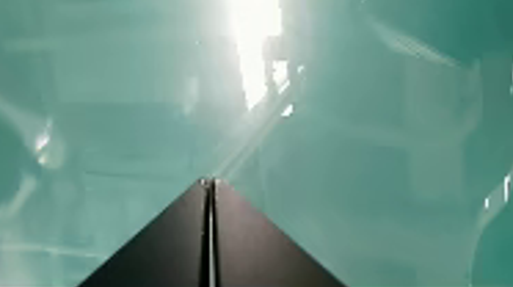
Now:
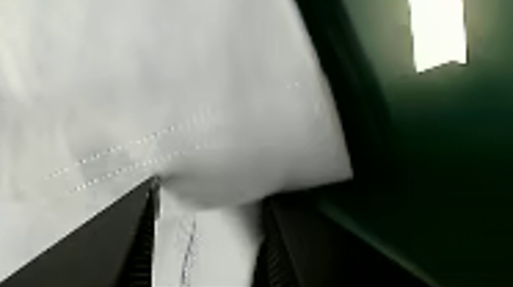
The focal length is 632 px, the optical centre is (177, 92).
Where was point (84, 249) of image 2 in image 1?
on the gripper
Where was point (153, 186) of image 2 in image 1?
on the gripper
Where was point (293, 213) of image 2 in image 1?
on the gripper
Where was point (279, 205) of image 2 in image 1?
on the gripper
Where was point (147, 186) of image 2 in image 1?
on the gripper
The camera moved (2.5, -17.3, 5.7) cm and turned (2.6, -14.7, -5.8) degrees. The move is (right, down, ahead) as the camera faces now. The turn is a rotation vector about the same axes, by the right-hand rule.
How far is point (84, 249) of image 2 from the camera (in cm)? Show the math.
In image 1: it moves with the camera, so can't triangulate
Depth ≈ 12.3 cm
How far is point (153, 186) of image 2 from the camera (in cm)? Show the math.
In image 1: it moves with the camera, so can't triangulate
Depth ≈ 16.2 cm
